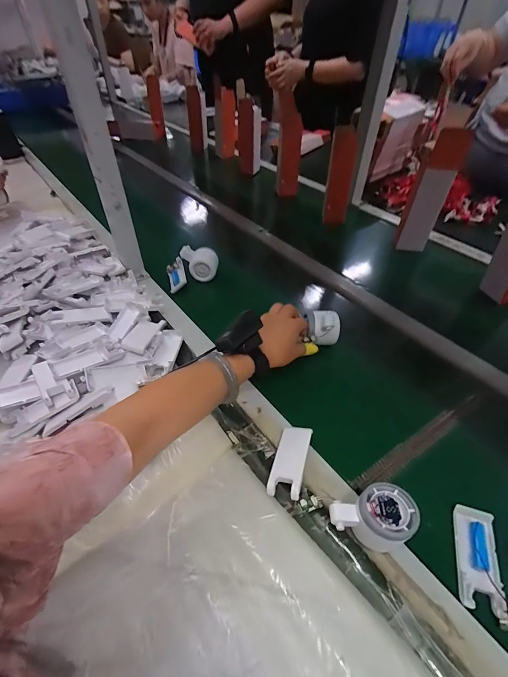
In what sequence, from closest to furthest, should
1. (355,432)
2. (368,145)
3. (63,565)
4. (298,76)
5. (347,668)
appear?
(347,668), (63,565), (355,432), (368,145), (298,76)

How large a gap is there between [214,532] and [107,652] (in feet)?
0.472

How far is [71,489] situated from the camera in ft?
0.738

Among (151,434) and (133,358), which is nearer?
(151,434)

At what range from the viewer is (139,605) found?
0.955 ft

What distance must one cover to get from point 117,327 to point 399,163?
1121 millimetres

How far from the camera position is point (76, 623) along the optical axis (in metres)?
0.269

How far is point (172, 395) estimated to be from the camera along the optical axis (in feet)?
1.139

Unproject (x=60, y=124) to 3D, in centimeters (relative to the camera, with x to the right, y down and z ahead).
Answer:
(-111.7, -118.8, 200.0)

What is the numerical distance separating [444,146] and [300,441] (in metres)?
0.652

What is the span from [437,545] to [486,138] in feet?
3.890

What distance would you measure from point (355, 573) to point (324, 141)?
5.006 feet

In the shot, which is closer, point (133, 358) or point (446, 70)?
point (133, 358)

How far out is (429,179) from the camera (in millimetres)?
759

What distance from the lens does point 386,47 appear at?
2.751 feet

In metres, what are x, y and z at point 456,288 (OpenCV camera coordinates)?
(0.453, -0.098, 0.790)

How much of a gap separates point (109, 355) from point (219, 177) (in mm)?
1061

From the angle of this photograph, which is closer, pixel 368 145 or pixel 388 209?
pixel 368 145

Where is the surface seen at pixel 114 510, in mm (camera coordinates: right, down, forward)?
(-165, 206, 350)

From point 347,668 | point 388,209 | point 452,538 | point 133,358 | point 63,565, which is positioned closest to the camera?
point 347,668

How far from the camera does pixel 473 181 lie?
1.125 meters

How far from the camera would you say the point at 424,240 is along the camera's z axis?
2.779 feet

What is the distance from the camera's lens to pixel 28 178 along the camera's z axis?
1201 millimetres
